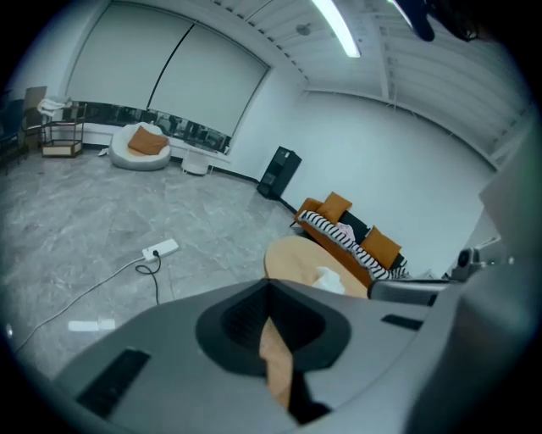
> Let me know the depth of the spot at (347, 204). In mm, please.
1794 mm
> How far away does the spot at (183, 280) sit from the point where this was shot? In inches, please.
23.3 in
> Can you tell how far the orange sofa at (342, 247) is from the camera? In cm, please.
132.3 cm
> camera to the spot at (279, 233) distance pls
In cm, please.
159.2 cm
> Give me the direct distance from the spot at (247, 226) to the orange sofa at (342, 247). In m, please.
1.096 m
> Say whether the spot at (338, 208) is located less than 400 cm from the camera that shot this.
Yes
